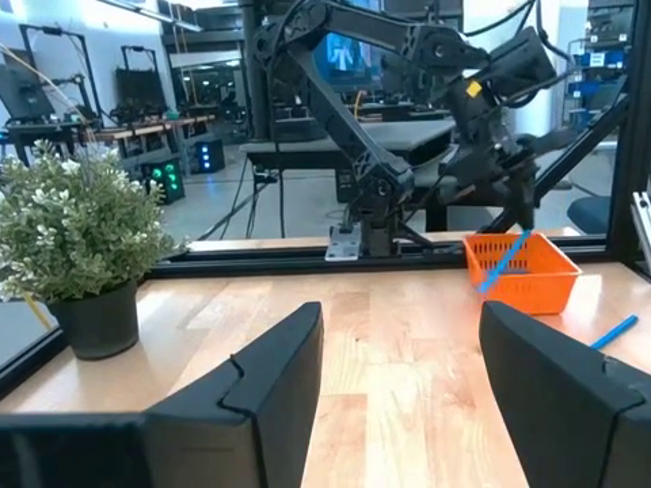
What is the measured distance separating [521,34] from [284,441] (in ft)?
1.817

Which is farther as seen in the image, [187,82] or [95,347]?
[187,82]

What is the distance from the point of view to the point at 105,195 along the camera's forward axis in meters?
0.442

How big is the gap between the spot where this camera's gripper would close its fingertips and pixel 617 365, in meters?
0.049

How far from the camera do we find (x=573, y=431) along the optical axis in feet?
0.212

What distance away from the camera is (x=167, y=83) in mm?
4716

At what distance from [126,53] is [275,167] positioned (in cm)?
414.2

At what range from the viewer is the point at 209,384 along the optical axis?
2.64 inches

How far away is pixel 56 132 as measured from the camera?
3774 mm

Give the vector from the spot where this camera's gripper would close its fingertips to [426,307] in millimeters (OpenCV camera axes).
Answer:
(107, 59, 431)

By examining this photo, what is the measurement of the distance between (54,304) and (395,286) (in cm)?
39.2

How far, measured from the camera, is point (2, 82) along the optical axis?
3683 mm

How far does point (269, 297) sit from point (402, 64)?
0.356m

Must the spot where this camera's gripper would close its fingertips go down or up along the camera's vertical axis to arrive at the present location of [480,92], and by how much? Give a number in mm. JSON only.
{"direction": "up", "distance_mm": 207}

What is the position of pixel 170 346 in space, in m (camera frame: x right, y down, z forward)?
(-0.173, 0.115, 0.508)

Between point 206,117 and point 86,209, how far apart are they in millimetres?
4756

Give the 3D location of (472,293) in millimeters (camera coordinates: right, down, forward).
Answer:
(195, 65, 564)

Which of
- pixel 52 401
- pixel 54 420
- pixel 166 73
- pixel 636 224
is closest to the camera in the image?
pixel 54 420

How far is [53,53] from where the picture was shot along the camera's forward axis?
4.125 m

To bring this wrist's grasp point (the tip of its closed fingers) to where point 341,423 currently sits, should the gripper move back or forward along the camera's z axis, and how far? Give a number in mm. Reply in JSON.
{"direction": "forward", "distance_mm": 253}

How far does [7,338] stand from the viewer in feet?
7.913

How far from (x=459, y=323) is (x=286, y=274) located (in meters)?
0.284

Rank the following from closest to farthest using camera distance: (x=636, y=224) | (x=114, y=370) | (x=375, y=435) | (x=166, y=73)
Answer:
(x=375, y=435), (x=114, y=370), (x=636, y=224), (x=166, y=73)

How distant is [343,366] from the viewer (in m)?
0.436

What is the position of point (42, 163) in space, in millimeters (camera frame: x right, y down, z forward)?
(-275, -79, 453)

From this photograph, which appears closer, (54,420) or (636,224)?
(54,420)

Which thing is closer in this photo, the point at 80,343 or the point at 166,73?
the point at 80,343
